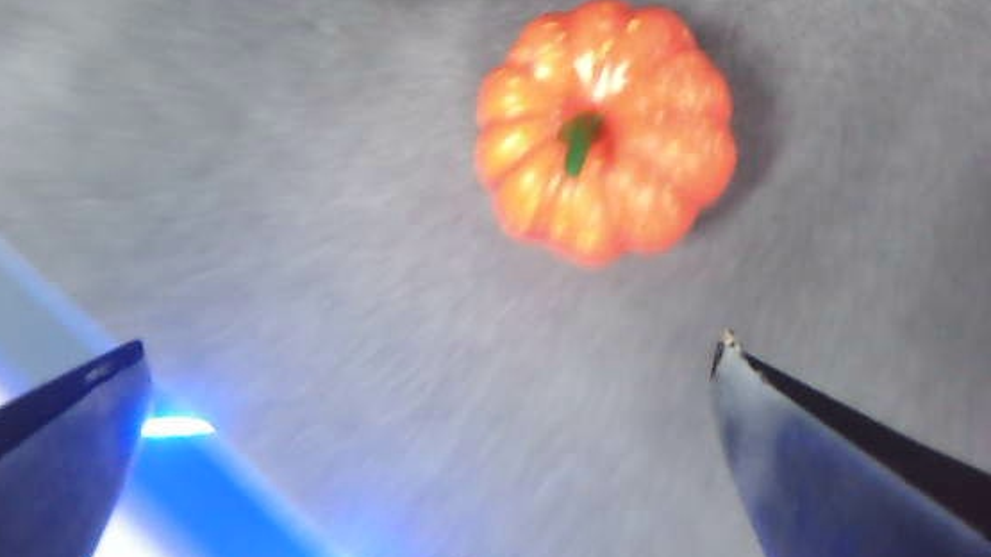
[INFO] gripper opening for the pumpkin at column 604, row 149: 8 centimeters
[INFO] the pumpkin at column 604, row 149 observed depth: 24 centimeters
